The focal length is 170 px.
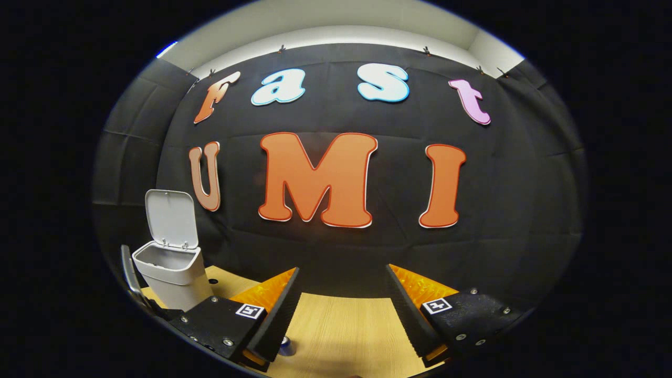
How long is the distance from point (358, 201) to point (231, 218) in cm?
46.9

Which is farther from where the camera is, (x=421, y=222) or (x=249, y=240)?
(x=249, y=240)

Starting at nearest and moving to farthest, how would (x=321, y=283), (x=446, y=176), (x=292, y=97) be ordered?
(x=446, y=176)
(x=292, y=97)
(x=321, y=283)

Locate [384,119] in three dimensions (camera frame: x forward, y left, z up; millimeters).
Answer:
(459, -145, 258)

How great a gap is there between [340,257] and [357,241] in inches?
3.48

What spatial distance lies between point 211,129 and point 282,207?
52.5 cm

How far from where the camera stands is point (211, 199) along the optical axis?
52.9 centimetres

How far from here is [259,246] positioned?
1.776ft

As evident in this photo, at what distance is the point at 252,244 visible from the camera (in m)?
0.544

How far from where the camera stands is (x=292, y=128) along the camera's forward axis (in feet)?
1.612

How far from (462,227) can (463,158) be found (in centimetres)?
26.6

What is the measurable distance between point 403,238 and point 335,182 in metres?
0.285

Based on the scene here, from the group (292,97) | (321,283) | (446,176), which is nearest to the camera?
(446,176)

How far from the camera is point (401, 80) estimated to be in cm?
44.9

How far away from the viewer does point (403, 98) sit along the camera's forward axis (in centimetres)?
45.0

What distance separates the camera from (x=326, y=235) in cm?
50.0

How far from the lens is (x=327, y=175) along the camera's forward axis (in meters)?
0.474

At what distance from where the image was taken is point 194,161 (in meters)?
0.523

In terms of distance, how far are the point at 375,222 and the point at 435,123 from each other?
1.379 feet

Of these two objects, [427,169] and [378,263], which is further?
[378,263]

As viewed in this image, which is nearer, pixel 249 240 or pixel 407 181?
pixel 407 181

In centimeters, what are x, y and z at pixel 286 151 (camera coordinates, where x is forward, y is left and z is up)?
(48.6, 15.4, 14.5)

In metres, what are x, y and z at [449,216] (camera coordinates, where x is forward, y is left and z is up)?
(0.452, -0.362, -0.082)
